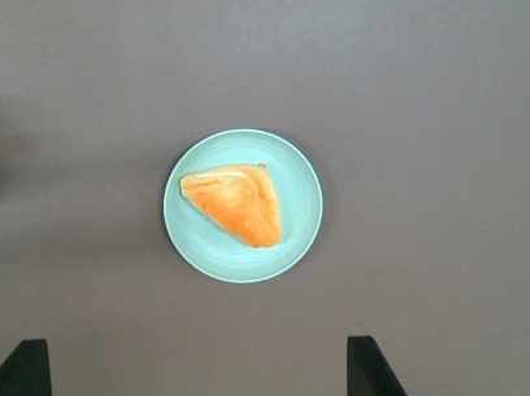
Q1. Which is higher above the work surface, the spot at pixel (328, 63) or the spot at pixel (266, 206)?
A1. the spot at pixel (266, 206)

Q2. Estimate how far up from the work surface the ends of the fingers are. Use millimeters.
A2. 494mm

